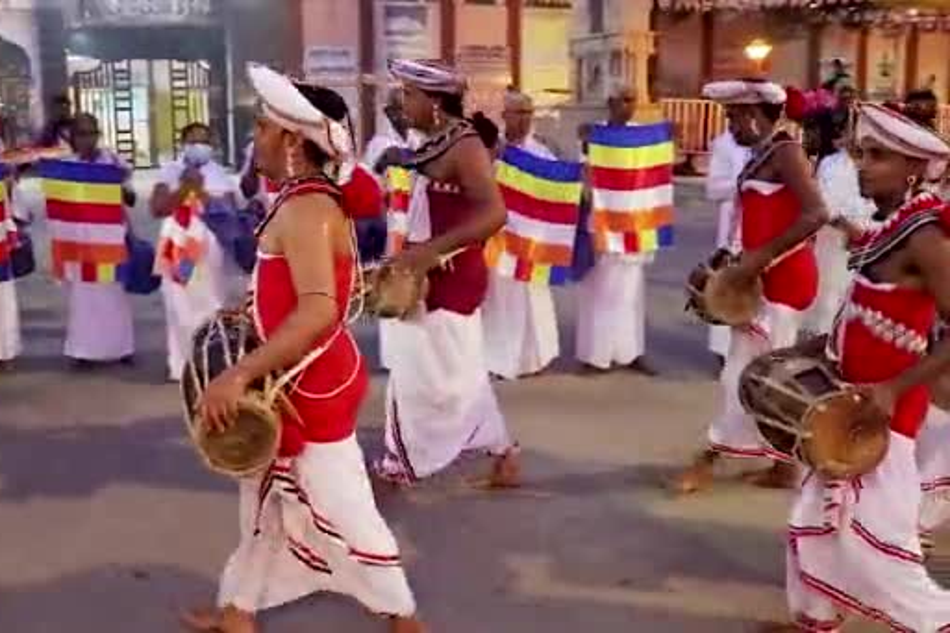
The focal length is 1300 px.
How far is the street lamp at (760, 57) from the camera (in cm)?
1024.6
